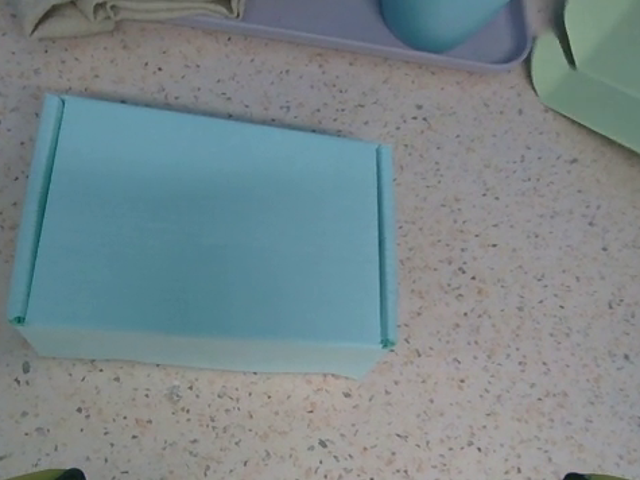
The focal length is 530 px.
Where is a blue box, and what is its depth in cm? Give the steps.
Location: (186, 239)
Opposite edges: (21, 220), (395, 275)
Apparent size = √((395 − 21)² + (275 − 220)²) = 378 px
Real size ≈ 15.4 cm
Depth = focal length × real size / apparent size = 530 × 15.4 / 378 = 21.6 cm
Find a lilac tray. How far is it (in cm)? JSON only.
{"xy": [336, 16], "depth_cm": 31.6}
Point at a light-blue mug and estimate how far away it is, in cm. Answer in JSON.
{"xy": [431, 16], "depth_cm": 29.7}
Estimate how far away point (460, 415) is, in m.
0.27
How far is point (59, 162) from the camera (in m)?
0.21
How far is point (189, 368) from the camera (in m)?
0.24
